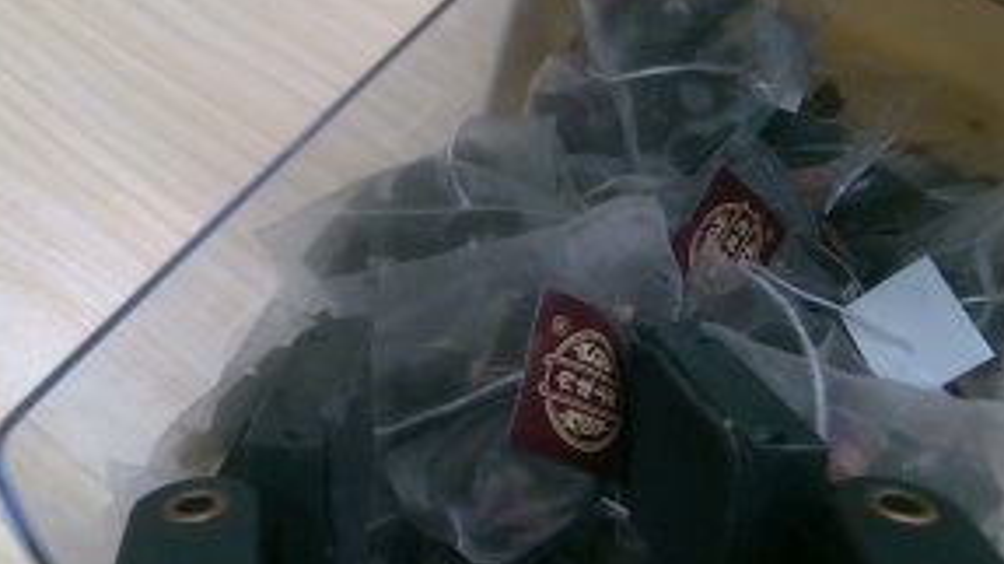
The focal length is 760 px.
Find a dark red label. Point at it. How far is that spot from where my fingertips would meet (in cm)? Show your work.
Where the fingertips would meet: at (489, 366), depth: about 11.2 cm
Dark red label: at (568, 418), depth: about 8.6 cm
Forward = object depth - fingertip depth = 8.6 - 11.2 = -2.6 cm
Right of the fingertips: about 0.7 cm
Down from the fingertips: about 0.4 cm
Distance = sqrt(forward^2 + right^2 + down^2) = sqrt((-2.6)^2 + 0.7^2 + 0.4^2) = 2.7 cm
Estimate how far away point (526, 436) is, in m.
0.096
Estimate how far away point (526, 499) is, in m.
0.099
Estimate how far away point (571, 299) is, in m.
0.089
